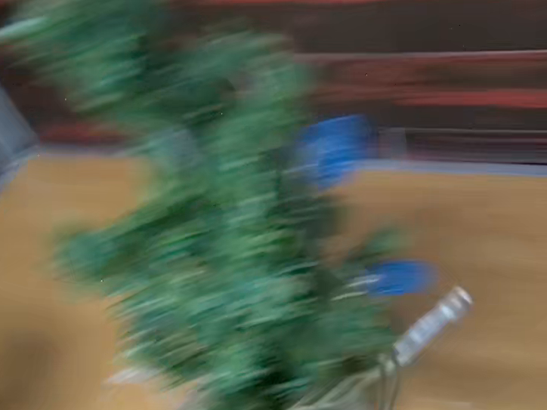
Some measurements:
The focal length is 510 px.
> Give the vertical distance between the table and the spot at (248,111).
approx. 353mm
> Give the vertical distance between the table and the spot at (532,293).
approx. 0mm
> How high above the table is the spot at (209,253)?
approx. 313mm
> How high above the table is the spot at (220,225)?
approx. 323mm
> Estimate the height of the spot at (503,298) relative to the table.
approx. 0mm
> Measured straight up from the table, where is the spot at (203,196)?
approx. 333mm
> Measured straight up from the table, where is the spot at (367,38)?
approx. 167mm
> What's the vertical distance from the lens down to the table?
approx. 487mm
